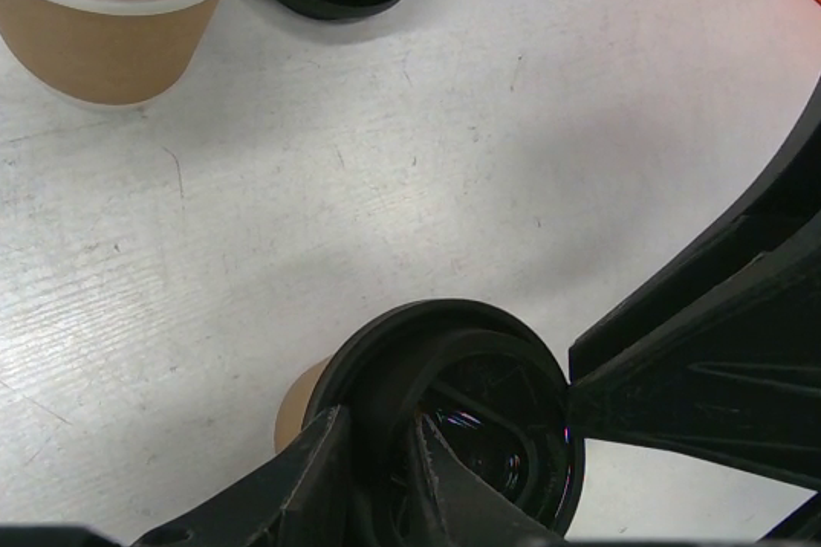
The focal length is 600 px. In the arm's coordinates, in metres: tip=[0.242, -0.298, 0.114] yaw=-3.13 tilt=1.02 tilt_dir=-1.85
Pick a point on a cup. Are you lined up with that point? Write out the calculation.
Cup: pixel (104, 51)
Spot straight below the gripper: (375, 425)
Offset right in the picture: about -0.067 m
Offset up in the picture: about 0.106 m
Picture right, in the arm's axes = (cos(yaw), sin(yaw)) = (cos(-3.13), sin(-3.13)) = (-1.000, -0.012)
Picture up, in the arm's axes = (-sin(yaw), cos(yaw)) = (0.012, -1.000)
Move = offset right * picture right + offset up * picture up = -0.067 * (-1.000, -0.012) + 0.106 * (0.012, -1.000) = (0.068, -0.105) m
New position = tip + move = (0.242, -0.298) + (0.068, -0.105) = (0.310, -0.403) m
Length of the move = sqrt(0.068^2 + (-0.105)^2) = 0.125 m
Lined up (within 0.02 m)? 0.125 >= 0.02, so no
